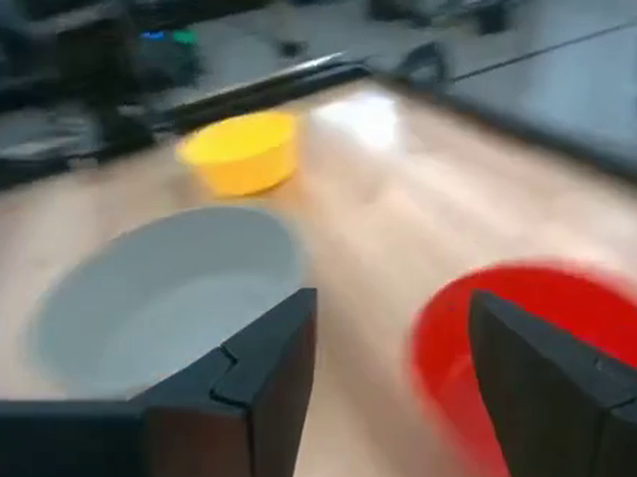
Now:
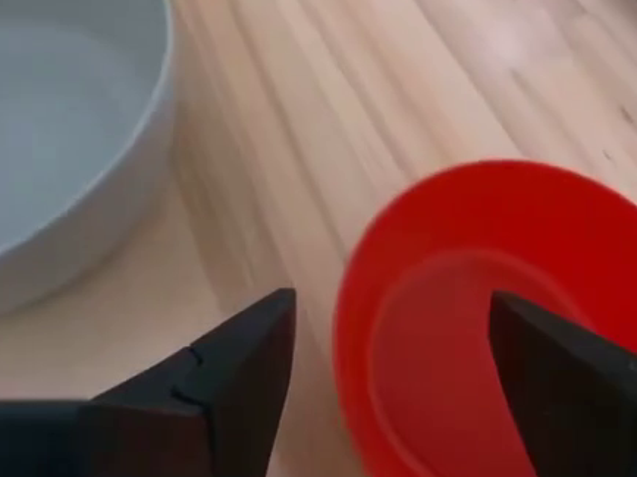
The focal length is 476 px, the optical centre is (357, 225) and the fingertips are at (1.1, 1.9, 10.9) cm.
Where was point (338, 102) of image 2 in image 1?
[396, 275]
